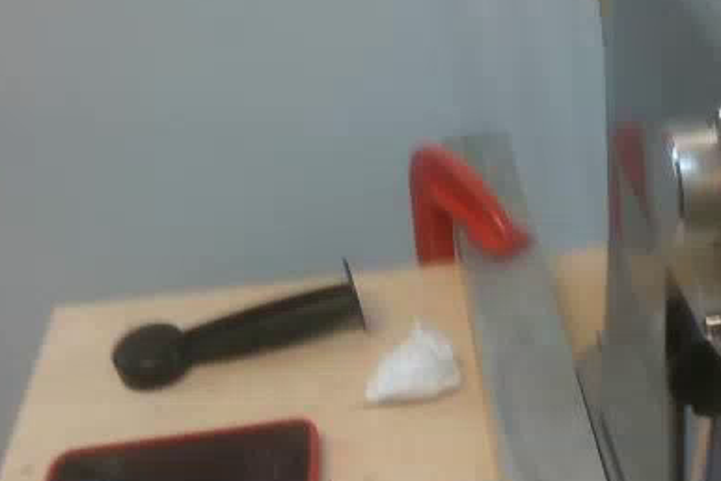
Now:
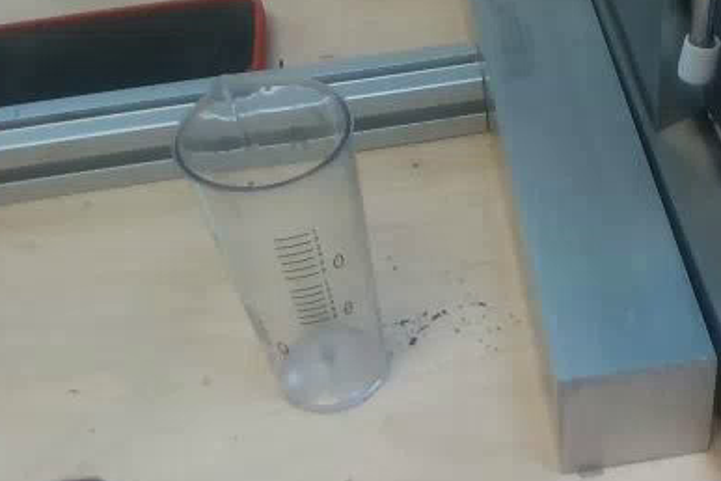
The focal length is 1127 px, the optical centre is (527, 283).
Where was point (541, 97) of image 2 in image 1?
out of view
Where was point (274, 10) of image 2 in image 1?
[325, 430]
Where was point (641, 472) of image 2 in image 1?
out of view
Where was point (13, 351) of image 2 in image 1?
out of view
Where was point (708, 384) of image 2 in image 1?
out of view
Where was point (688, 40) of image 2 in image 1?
out of view
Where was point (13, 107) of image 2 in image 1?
out of view
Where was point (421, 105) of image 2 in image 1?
out of view
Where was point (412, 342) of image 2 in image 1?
out of view
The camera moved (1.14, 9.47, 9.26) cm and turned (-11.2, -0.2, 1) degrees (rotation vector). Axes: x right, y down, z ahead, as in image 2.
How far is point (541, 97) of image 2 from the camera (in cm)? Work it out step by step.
Same point in image 1: out of view, so can't triangulate
Depth ≈ 44.0 cm
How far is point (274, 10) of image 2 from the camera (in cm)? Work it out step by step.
Same point in image 1: (325, 430)
Lens distortion: small
Corrected for the turn = (325, 430) rotated by (11.2, 0.2, -1) degrees = (331, 212)
Disparity in y = 212 - 10 = 202 px
Pixels from centre = 212 - 283 = -71 px
Depth = (focal length · move down - pixels from centre · move ahead) / disparity = (1127 · 9.47 - (-71) · 9.26) / 202 = (10672.69 - (-657.46)) / 202 = 11330.15 / 202 = 56.1 cm
